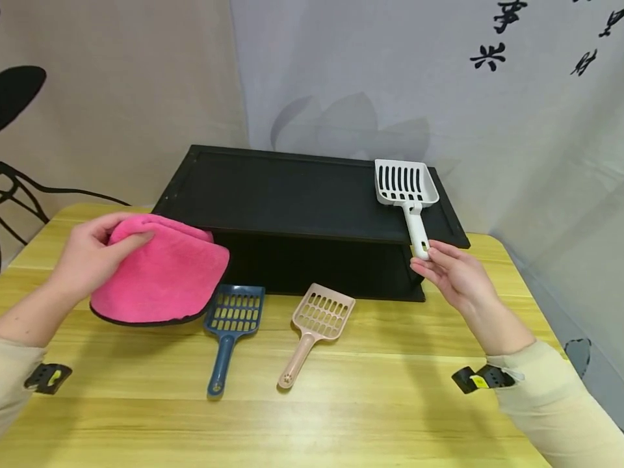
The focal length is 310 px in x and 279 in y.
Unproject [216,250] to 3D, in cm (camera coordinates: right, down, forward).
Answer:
(-13.1, 2.6, 43.6)

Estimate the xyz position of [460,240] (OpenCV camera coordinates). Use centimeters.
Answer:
(22.4, 1.0, 46.1)

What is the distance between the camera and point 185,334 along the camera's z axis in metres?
0.499

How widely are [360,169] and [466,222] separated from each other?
30.4cm

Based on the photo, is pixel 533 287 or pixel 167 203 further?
pixel 533 287

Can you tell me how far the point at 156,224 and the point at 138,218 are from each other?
18mm

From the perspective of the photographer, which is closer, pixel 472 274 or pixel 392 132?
pixel 472 274

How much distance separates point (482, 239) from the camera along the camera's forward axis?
0.726 m

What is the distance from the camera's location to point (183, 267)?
414 mm

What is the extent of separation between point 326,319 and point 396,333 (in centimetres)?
12.5

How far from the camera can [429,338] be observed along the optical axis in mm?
533

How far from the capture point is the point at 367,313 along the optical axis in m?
0.558

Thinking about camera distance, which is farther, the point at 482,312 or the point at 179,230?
the point at 179,230

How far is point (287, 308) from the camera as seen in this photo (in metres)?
0.557

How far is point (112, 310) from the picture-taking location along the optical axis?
1.242ft

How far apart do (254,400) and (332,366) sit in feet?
0.412

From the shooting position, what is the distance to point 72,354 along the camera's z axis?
18.11 inches

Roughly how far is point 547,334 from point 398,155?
18.18 inches

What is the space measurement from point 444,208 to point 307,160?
275 millimetres

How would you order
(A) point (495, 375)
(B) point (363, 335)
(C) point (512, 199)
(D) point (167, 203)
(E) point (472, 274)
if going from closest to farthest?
(A) point (495, 375) < (E) point (472, 274) < (D) point (167, 203) < (B) point (363, 335) < (C) point (512, 199)

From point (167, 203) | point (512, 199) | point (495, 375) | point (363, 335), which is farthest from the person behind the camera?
point (512, 199)

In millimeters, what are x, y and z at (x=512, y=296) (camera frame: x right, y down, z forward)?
(390, 134, 586)

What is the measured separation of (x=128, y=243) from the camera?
34.5 cm
